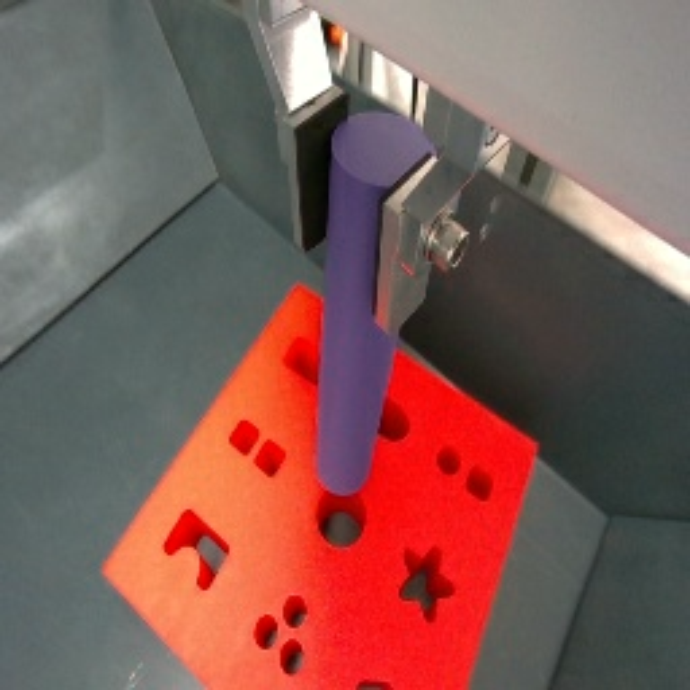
Is the point at [432, 349] out past 0.9 m from the camera? Answer yes or no.
no

distance camera the point at [435, 526]
Give it in meters. Number only.
0.299

Is the point at [190, 60] nearer the camera than the point at [249, 419] is? Answer yes or no.
no

What's the distance between the point at [190, 60] and the point at [297, 411], in meters? Number only.
0.347

how far away is the point at [297, 411] from the camera in this shot
Give it in meters. Number only.
0.337

What's the z-distance of the point at [125, 316] from the camera, in meters? Number only.
0.436

Need depth of the point at [502, 597] from the camera. Give it in meters. Number only.
0.327

